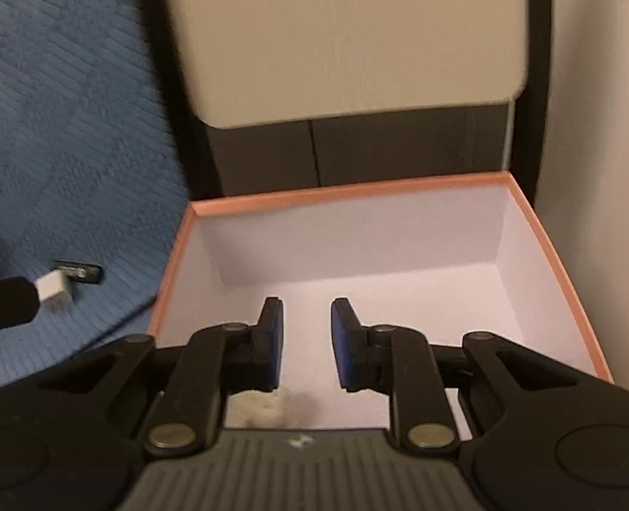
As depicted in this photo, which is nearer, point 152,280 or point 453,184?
point 453,184

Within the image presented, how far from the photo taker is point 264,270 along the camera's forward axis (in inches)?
17.21

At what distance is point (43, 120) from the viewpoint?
0.392 metres

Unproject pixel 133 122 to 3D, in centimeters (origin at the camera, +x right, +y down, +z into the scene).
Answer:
(-17.5, -12.5, 38.8)

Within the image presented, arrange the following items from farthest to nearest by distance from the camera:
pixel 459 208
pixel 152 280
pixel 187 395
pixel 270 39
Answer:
pixel 152 280 → pixel 459 208 → pixel 270 39 → pixel 187 395

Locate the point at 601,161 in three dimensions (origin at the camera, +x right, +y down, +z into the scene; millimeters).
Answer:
(348, -105, 447)

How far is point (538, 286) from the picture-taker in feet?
1.126

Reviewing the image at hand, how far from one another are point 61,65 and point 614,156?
1.984 feet

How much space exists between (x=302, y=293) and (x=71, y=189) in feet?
0.932

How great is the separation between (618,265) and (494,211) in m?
0.200

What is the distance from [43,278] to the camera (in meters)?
0.474

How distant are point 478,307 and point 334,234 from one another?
0.160 meters

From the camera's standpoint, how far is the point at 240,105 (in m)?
0.363

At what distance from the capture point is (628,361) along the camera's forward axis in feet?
1.354

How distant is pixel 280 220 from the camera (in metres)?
0.402

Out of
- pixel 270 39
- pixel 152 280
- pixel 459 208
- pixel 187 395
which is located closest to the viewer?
pixel 187 395

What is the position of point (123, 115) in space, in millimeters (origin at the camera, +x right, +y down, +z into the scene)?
(-185, -132, 385)

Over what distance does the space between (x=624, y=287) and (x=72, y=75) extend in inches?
25.19

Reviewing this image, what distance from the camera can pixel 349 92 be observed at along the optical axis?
35.7cm

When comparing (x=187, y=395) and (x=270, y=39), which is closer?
(x=187, y=395)

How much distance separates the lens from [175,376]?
7.7cm

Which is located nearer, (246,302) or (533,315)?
(533,315)

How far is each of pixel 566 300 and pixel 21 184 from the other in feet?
1.876
